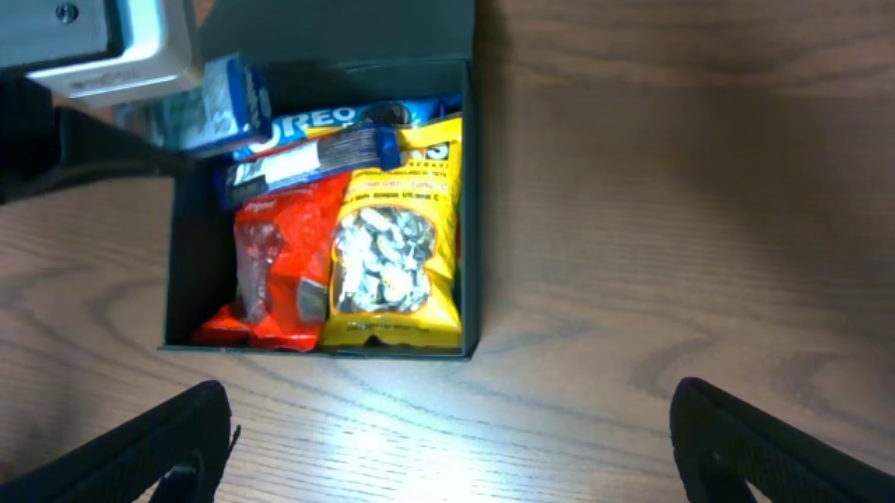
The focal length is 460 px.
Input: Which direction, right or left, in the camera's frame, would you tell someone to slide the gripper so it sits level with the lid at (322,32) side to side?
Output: left
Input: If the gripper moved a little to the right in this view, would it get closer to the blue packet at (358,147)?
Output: no
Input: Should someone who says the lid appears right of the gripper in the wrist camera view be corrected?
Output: yes
